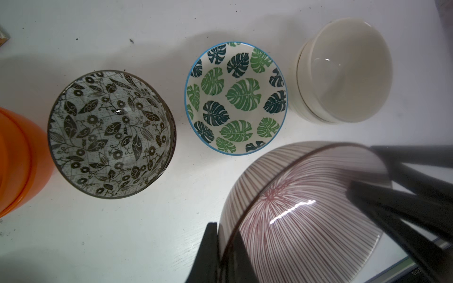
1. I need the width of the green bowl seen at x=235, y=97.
Best guess: 12.1 cm.
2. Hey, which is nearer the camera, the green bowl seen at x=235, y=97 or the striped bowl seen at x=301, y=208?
I'd say the striped bowl.
